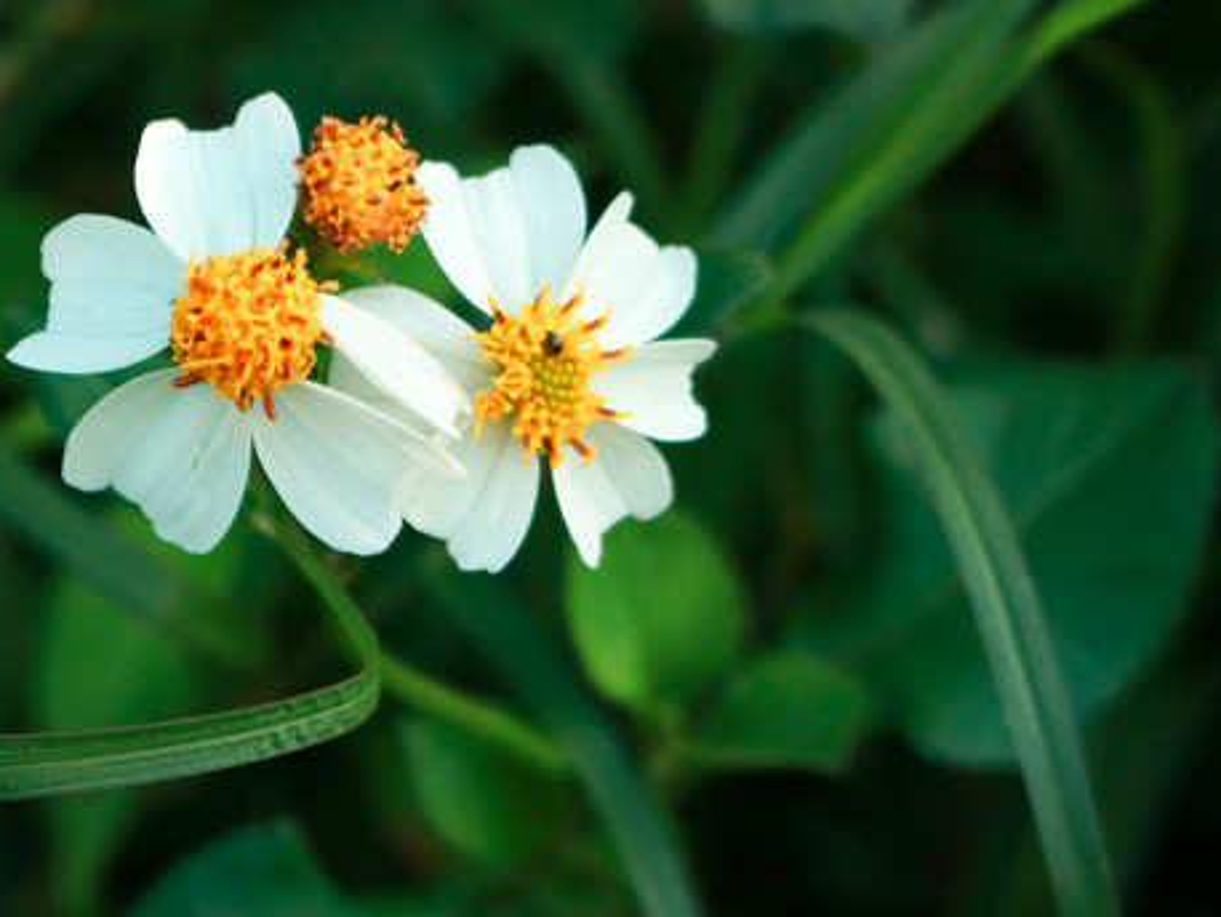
(1) What depth does the camera see the white petal @ [342, 465] at (centimetres)? Digits only.
Solution: 10.9
(2) Quick one: depth of the out-of-focus leaf @ [1075, 537] (centimetres)? Digits only.
Solution: 15.8
(3) More than 40 cm between the camera and the point at [329, 25]?
Solution: No
(4) For the orange disc floret @ [545, 374] and the point at [406, 102], whose distance to the camera is larger?
Solution: point at [406, 102]
